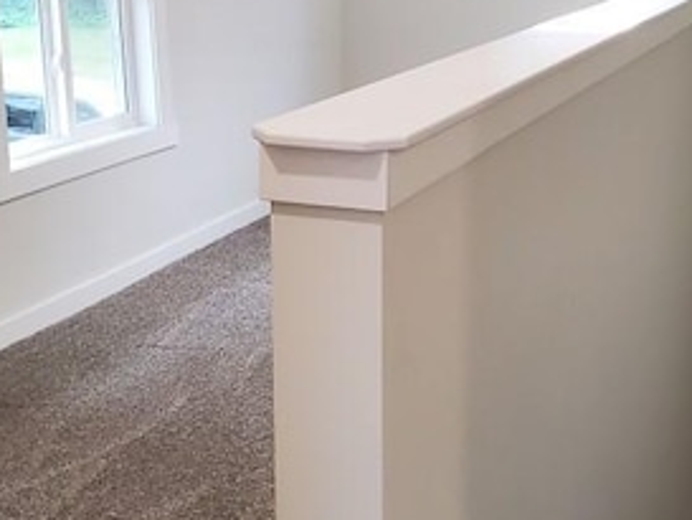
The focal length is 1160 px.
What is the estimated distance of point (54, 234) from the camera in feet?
11.5

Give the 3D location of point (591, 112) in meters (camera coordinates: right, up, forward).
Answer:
(0.43, 0.26, 2.00)

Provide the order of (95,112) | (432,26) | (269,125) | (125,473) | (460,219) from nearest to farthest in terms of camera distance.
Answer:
(269,125)
(460,219)
(125,473)
(95,112)
(432,26)

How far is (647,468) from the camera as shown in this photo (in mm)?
2762

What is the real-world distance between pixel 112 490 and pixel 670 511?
145 centimetres

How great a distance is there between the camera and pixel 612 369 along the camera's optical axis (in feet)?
7.65

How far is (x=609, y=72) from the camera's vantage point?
81.4 inches

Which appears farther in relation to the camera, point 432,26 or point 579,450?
point 432,26

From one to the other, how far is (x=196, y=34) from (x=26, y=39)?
2.42ft

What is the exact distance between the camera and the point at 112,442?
9.24 feet

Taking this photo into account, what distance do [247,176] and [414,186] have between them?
3.36 meters

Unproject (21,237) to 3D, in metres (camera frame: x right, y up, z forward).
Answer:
(-0.93, 0.07, 3.36)

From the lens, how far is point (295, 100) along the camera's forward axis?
187 inches

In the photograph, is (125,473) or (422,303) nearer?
(422,303)

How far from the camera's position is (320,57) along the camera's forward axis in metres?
4.88

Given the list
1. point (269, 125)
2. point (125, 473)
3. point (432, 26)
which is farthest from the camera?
point (432, 26)

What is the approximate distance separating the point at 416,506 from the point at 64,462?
152 cm

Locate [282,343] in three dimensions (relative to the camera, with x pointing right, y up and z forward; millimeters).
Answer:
(-68, -88, 1265)

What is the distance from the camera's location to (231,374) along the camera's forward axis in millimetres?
3190

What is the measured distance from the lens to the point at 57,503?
8.37 ft

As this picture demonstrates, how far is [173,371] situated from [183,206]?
107 centimetres

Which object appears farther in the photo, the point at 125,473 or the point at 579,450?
the point at 125,473

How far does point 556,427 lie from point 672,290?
1.08 meters
